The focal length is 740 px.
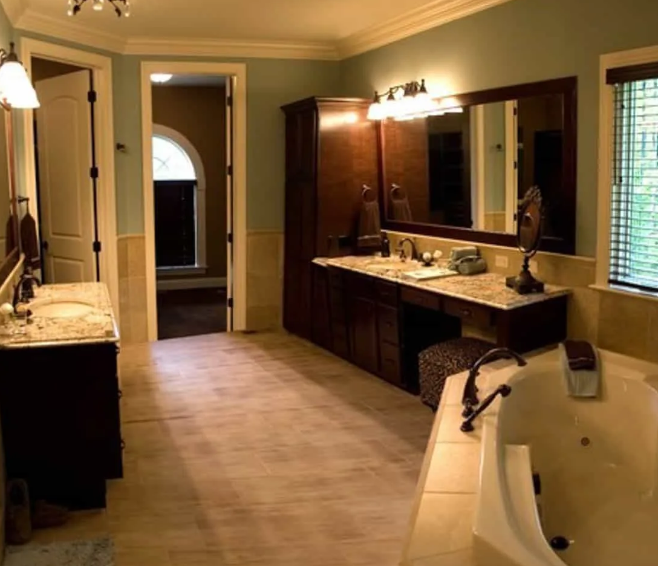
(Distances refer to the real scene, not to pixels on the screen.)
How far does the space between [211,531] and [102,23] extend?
392 centimetres

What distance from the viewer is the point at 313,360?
18.5ft

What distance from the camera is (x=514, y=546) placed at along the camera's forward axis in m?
1.97

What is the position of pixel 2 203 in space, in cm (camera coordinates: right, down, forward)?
(-164, -40, 369)

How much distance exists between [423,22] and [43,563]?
415 cm

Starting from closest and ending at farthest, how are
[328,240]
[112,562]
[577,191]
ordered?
[112,562]
[577,191]
[328,240]

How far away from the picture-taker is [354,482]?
3498 millimetres

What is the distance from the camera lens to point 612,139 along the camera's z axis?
381 centimetres

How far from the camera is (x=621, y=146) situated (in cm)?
379

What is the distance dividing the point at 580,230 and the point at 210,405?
8.02ft

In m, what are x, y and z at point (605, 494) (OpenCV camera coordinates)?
(1.15, 0.88, 3.08)

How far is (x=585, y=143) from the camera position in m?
3.98

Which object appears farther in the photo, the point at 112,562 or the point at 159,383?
the point at 159,383

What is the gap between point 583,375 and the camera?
3406mm

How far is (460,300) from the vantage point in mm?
4199

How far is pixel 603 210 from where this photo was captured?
3.89m

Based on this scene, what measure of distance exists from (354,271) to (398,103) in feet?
4.29

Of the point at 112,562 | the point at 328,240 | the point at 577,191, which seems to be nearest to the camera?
the point at 112,562

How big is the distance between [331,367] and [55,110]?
10.0 feet

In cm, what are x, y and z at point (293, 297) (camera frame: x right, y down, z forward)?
(-31, 13, 635)

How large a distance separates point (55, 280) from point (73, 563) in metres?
3.76

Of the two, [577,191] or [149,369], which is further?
[149,369]

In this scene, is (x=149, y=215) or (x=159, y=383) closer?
(x=159, y=383)
